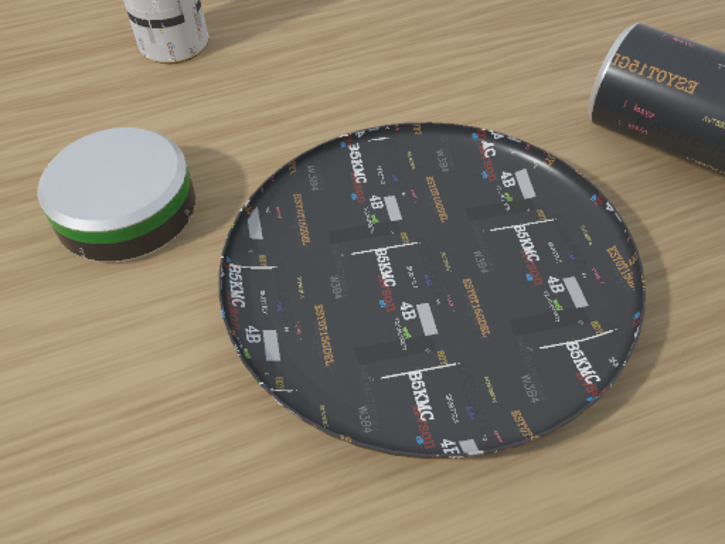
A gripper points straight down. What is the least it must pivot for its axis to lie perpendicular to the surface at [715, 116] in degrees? 58°
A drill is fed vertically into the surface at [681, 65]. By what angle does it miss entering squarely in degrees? 23°
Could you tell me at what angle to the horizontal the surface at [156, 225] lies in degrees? 90°
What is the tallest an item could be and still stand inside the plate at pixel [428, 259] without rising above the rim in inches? 0.6in
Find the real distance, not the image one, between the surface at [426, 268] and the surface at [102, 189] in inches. 7.4in
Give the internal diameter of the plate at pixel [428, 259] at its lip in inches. 8.8in
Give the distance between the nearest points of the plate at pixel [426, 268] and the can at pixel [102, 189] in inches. 1.3in
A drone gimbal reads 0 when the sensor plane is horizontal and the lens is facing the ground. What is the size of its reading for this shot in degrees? 39°
